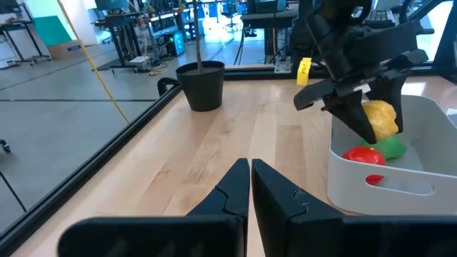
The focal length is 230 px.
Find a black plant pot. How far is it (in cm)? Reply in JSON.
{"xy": [202, 85], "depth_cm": 51.8}
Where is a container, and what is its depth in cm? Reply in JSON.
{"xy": [413, 195], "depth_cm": 24.3}
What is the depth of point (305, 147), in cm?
40.5
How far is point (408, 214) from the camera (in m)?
0.259
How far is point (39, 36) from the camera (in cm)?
533.2
